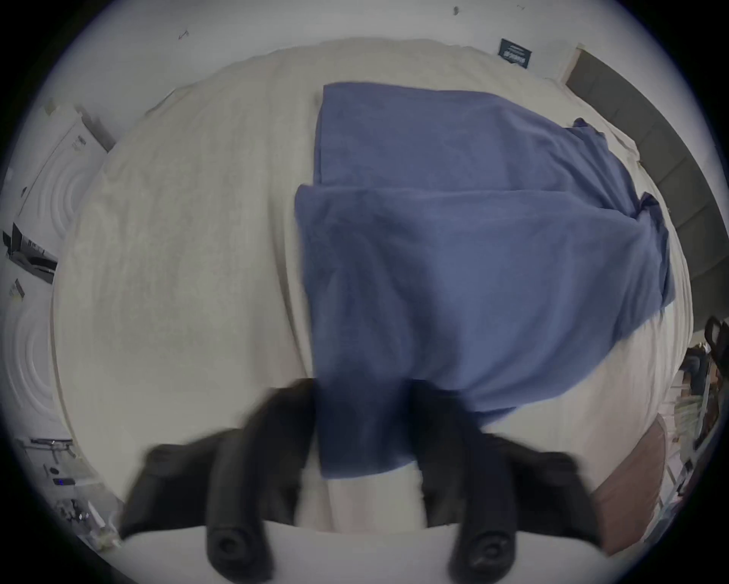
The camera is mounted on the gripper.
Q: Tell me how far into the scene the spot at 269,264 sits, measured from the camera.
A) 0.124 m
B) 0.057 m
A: A
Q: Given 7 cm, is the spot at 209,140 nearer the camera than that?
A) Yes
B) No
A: B
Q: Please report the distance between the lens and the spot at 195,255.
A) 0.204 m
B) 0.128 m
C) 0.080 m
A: B
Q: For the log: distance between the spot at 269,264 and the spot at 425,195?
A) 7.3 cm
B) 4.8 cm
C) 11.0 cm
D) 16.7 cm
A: C
